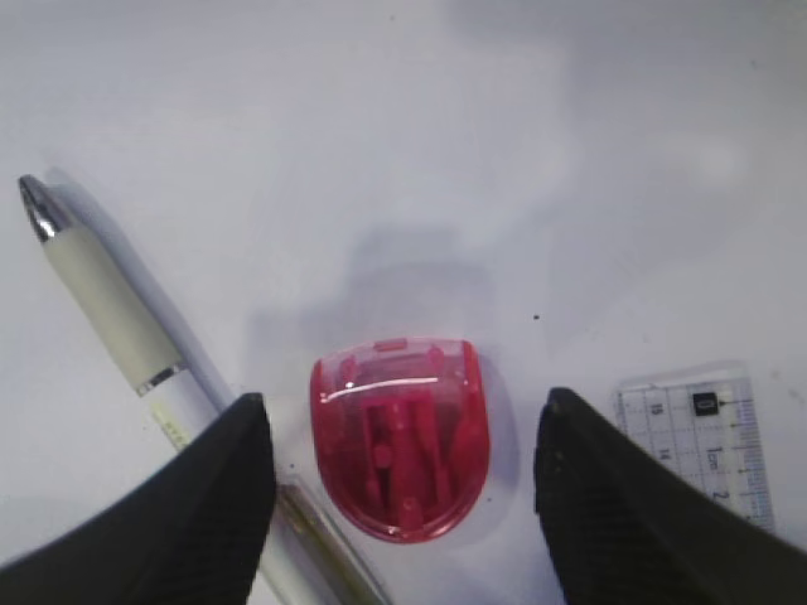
**Question:** Splitting the image down the middle, would the right piece hold less or more of the cream pen at x=112, y=303 than the left piece?
**Answer:** Less.

**Question:** If the camera pans left, will the cream pen at x=112, y=303 drift toward the middle of the frame?
**Answer:** Yes.

**Question:** If the gripper ignored the item closer to the image's bottom edge, which of the cream pen at x=112, y=303 or the red pencil sharpener at x=402, y=434 would it pick?
**Answer:** The cream pen.

